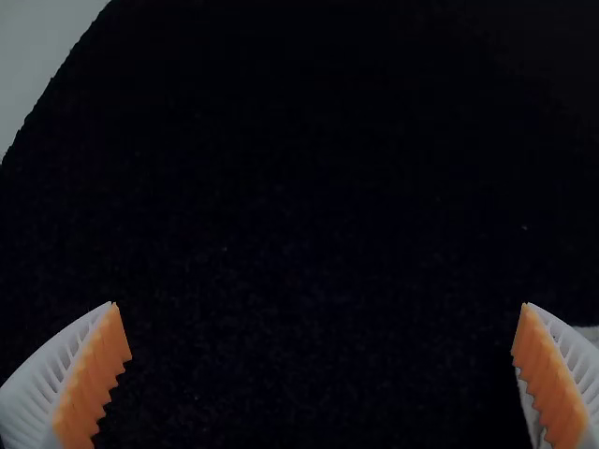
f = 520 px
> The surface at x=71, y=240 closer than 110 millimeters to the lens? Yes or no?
no
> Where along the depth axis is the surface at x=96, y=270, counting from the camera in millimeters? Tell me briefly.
229 millimeters or so.
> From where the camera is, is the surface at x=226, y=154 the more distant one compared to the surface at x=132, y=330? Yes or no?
yes
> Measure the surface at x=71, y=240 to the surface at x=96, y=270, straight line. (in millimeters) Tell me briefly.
About 25 millimeters.
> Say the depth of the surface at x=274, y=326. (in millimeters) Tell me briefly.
Looks like 231 millimeters.
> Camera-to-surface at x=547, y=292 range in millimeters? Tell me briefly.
268 millimeters.
